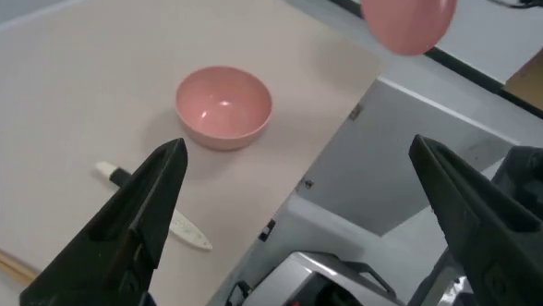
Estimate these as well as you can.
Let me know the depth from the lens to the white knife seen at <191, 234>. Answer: About 36.9 cm.
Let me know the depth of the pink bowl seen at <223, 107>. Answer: About 49.4 cm.
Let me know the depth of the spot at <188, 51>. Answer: About 54.6 cm.
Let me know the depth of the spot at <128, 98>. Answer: About 46.1 cm.
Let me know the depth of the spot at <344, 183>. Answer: About 96.5 cm.
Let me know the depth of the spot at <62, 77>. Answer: About 45.5 cm.
